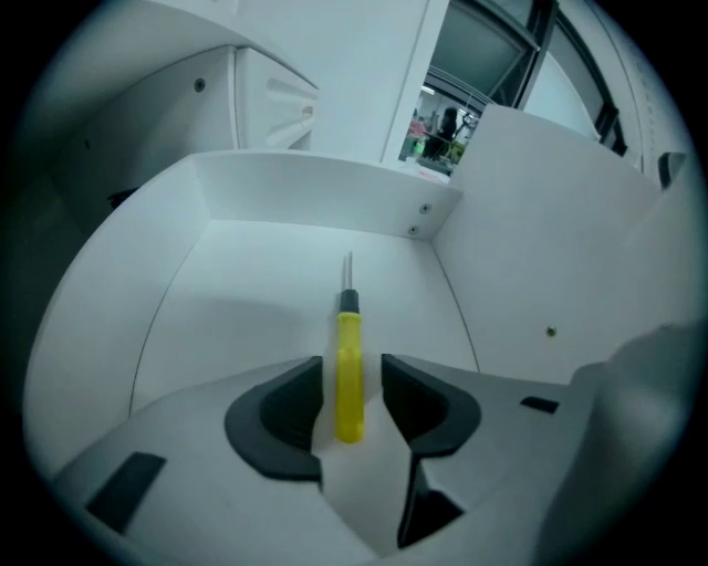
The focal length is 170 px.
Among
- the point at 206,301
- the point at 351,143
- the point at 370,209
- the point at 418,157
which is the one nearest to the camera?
the point at 206,301

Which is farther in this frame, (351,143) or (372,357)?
(351,143)

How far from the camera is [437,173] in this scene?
106.3 centimetres

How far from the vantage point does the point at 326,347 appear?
0.111 m

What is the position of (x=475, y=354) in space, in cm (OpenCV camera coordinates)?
(11.5, 6.9, 12.4)

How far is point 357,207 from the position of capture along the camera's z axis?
6.47 inches

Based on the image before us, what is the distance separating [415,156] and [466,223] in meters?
1.252

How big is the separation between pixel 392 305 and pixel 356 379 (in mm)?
68

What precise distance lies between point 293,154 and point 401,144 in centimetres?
99.4

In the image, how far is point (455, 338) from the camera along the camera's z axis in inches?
5.20

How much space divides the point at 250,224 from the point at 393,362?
18.5 centimetres

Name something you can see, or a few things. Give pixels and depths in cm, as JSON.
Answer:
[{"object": "drawer", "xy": [311, 194], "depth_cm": 15.0}]

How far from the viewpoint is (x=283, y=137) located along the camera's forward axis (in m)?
0.222

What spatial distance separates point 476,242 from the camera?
5.28 inches

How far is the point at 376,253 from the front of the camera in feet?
0.567

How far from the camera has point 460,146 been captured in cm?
99.5

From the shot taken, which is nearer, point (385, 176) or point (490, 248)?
point (490, 248)

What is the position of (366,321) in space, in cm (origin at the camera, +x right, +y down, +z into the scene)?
(1.4, 3.4, 12.9)
